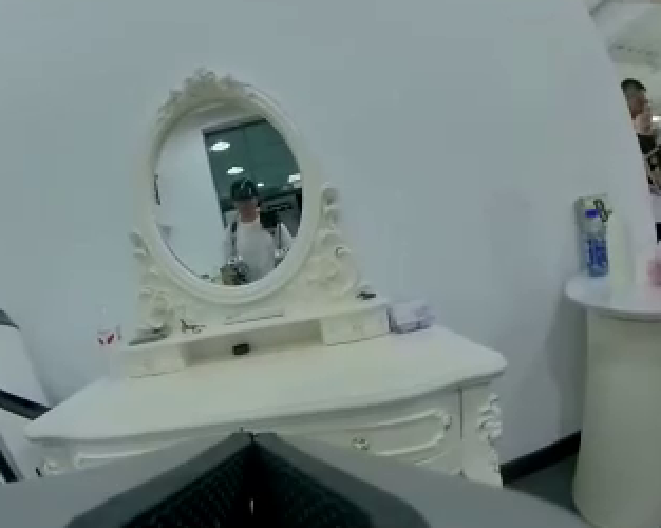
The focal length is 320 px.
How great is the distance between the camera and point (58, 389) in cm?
76.9

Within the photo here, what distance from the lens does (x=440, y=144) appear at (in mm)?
983

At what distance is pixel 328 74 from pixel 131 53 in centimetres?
64.4

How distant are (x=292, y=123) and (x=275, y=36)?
313mm

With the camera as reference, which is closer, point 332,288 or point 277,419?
point 277,419

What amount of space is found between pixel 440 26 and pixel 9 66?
1.565m

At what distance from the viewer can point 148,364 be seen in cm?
75.2

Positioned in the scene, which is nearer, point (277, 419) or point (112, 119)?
point (277, 419)

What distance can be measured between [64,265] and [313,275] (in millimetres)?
796

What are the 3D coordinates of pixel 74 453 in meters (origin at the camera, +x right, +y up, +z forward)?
(-0.492, -0.386, 0.443)

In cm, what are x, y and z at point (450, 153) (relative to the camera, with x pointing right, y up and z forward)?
(38.2, 34.1, 98.8)

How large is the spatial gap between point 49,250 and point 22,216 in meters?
0.169

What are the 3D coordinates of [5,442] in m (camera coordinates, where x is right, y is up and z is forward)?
(-0.773, -0.447, 0.456)

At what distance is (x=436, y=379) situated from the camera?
21.83 inches

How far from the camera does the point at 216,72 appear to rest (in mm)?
853

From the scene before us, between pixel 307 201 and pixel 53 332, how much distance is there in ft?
3.042

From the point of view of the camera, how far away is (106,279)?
818mm

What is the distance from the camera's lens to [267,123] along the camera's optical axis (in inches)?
37.33

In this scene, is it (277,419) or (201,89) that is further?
(201,89)

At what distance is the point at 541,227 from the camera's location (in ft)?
3.405

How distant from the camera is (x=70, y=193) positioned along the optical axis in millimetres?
786
